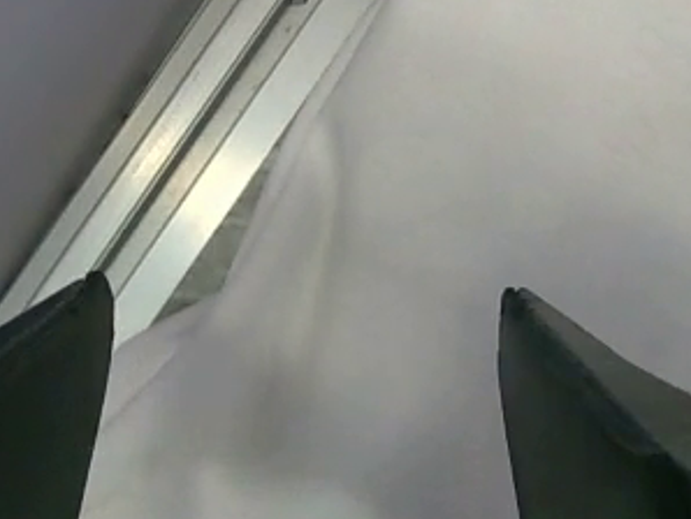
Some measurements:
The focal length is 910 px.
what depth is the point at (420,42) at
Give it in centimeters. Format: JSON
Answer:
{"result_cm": 21.3}
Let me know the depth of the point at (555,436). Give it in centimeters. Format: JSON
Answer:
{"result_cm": 11.3}
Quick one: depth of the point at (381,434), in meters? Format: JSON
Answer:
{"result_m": 0.212}
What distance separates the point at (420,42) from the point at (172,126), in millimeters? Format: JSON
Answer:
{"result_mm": 70}
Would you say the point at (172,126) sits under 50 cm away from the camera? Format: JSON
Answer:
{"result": true}
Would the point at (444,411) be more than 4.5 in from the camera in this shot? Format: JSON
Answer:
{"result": true}
